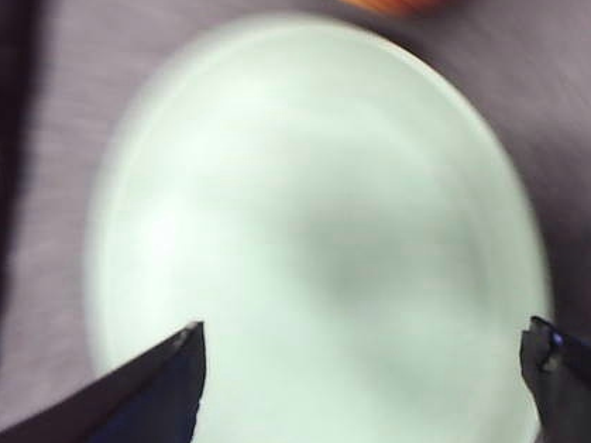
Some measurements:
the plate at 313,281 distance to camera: 246mm
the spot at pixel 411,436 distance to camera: 222mm
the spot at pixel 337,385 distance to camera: 241mm
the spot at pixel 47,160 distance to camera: 356mm
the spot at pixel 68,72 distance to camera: 341mm
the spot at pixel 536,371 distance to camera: 120mm
